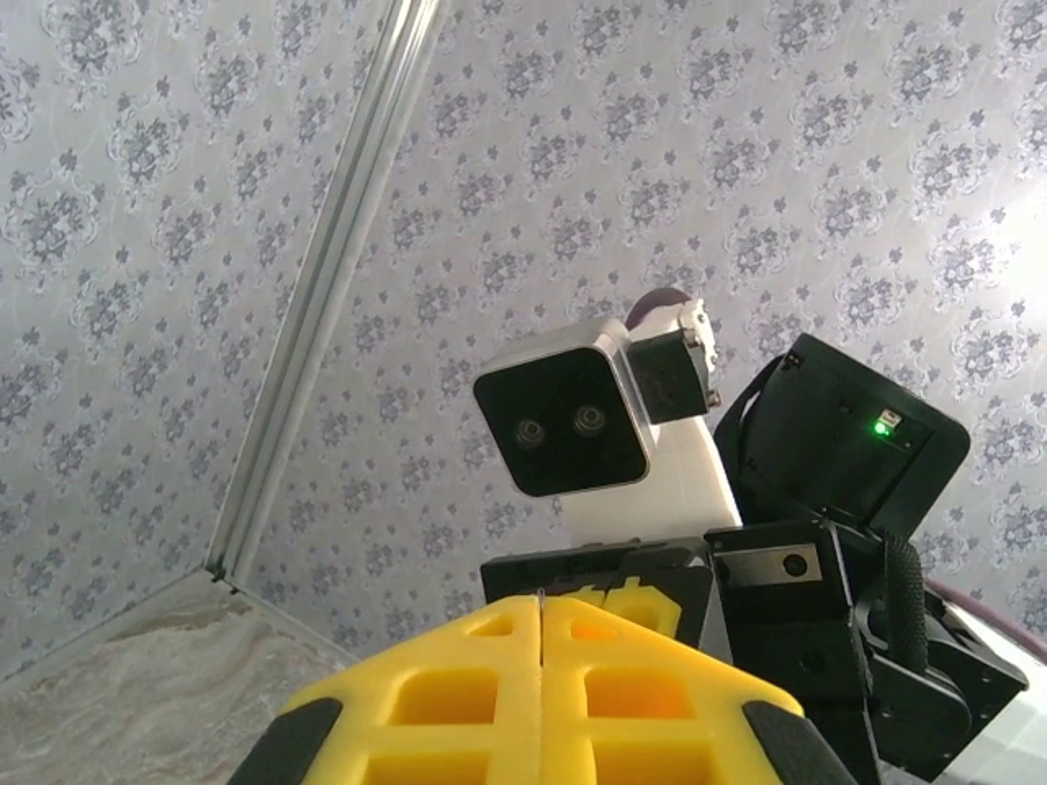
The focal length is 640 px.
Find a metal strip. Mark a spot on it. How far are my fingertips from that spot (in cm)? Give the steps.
Where the fingertips would meet: pixel (540, 634), depth ≈ 9.3 cm
Metal strip: pixel (398, 69), depth ≈ 66.6 cm
Forward = object depth − fingertip depth = 66.6 − 9.3 = 57.3 cm
Right of the fingertips ≈ -14.0 cm
Down from the fingertips ≈ -37.4 cm
Total distance = √(forward² + right² + down²) = √(57.3² + (-14.0)² + (-37.4)²) = 69.8 cm
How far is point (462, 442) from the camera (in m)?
0.748
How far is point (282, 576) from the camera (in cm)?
85.0
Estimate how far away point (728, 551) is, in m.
0.173
